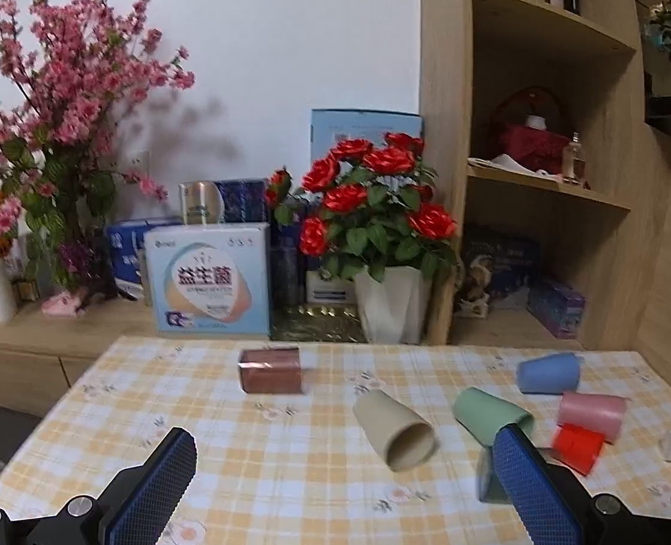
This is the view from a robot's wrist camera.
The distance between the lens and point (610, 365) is 62.8 centimeters.
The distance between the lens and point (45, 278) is 99.5 centimeters.
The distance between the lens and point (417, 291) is 68.8 centimeters.
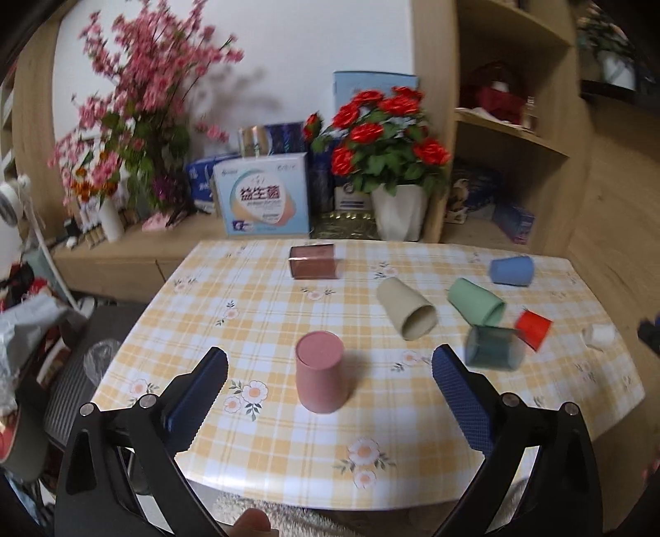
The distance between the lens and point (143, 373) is 33.1 centimeters.
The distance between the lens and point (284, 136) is 68.4 centimeters.
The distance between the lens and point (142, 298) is 85.2 centimeters.
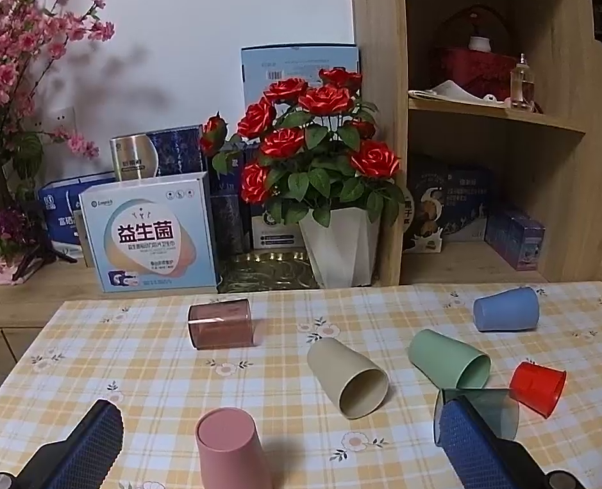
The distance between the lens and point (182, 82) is 92.5 centimeters.
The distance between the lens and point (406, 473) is 36.2 centimeters.
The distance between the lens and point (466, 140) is 97.6 centimeters.
